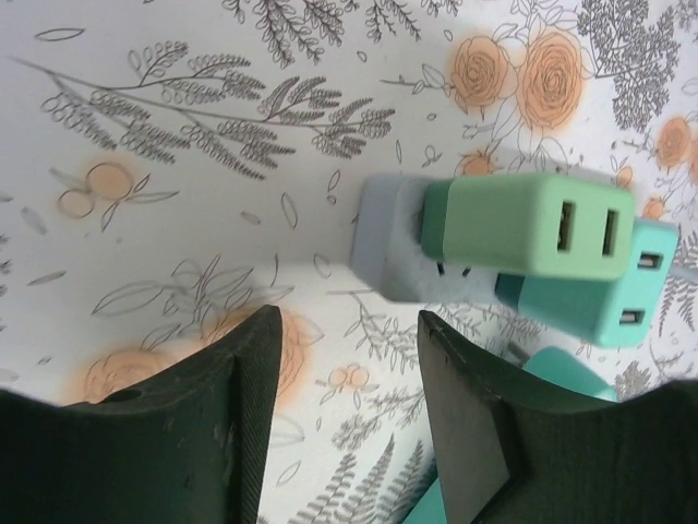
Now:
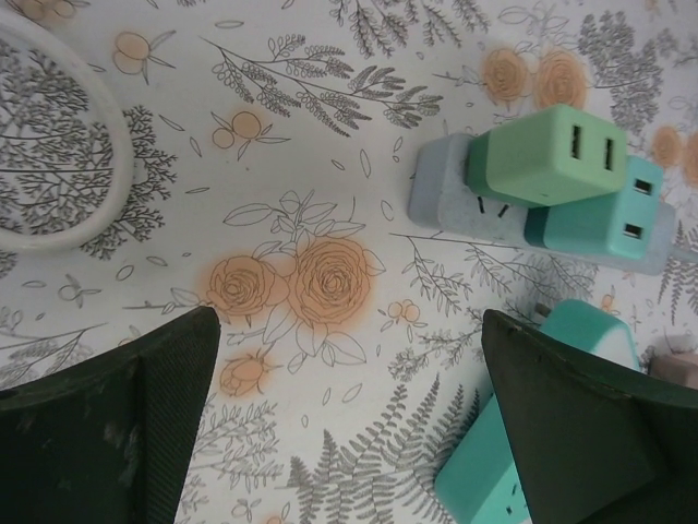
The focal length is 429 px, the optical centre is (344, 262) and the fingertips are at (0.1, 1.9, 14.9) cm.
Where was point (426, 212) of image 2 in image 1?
[371, 270]
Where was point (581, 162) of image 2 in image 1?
[570, 254]
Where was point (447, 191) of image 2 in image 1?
[394, 257]
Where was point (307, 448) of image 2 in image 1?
out of view
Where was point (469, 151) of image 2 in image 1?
[424, 201]
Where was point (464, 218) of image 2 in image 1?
[417, 285]
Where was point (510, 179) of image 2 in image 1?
[474, 260]
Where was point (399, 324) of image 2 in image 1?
[344, 392]
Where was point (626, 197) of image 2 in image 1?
[627, 280]
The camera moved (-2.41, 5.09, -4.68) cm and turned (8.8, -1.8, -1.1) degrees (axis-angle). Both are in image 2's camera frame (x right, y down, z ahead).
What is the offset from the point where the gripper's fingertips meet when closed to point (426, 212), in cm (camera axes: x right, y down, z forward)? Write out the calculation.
Same point in image 1: (371, 270)
Lens distortion: small
Without the rotation = (371, 270) rotated by (-8.8, 1.8, 1.1) degrees = (384, 337)
Disparity in y = 337 - 212 = 125 px
Pixels from centre = 337 - 262 = 75 px
Depth = (focal length * move down - pixels from centre * move ahead) / disparity = (429 * 5.09 - 75 * (-4.68)) / 125 = (2183.61 - (-351)) / 125 = 2534.61 / 125 = 20.3 cm
Right of the camera = (x - centre x) * depth / focal length = (426 - 344) * 20.3 / 429 = 3.9 cm
Down from the camera = (y - centre y) * depth / focal length = (212 - 262) * 20.3 / 429 = -2.4 cm
From the fingertips = (right, down, depth) - fingertips = (3.9, -2.4, 20.3) - (0.1, 1.9, 14.9) = (3.8, -4.3, 5.4) cm
Is that point where the fingertips would close? no
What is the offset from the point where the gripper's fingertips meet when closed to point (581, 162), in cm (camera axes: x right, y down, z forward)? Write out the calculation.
Same point in image 1: (570, 254)
Lens distortion: small
Without the rotation = (570, 254) rotated by (-8.8, 1.8, 1.1) degrees = (589, 325)
Disparity in y = 325 - 162 = 163 px
Pixels from centre = 325 - 262 = 63 px
Depth = (focal length * move down - pixels from centre * move ahead) / disparity = (429 * 5.09 - 63 * (-4.68)) / 163 = (2183.61 - (-294.84)) / 163 = 2478.45 / 163 = 15.2 cm
Right of the camera = (x - centre x) * depth / focal length = (581 - 344) * 15.2 / 429 = 8.4 cm
Down from the camera = (y - centre y) * depth / focal length = (162 - 262) * 15.2 / 429 = -3.5 cm
From the fingertips = (right, down, depth) - fingertips = (8.4, -3.5, 15.2) - (0.1, 1.9, 14.9) = (8.3, -5.4, 0.3) cm
Is that point where the fingertips would close? no
